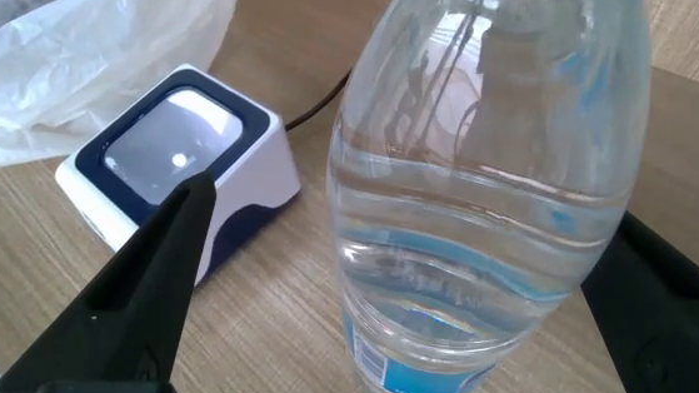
**Question:** I want to know how far point column 180, row 3 is from the camera. Use millimetres. Roughly is fine.
**Answer:** 298

**Question:** Estimate the camera's range to point column 266, row 120. Use millimetres. Roughly is fine.
**Answer:** 229

**Question:** distance camera point column 84, row 154
Use millimetres. Roughly is fine.
**Answer:** 238

**Question:** Point column 685, row 306 to point column 84, row 154, how far? Use millimetres. Roughly is fine.
**Answer:** 276

**Question:** How far does point column 311, row 50 lie from the point of view of this shot? Use millimetres. Roughly is fine.
**Answer:** 370

**Question:** Which is more close to camera, point column 644, row 273 or point column 226, row 172?
**Answer:** point column 644, row 273

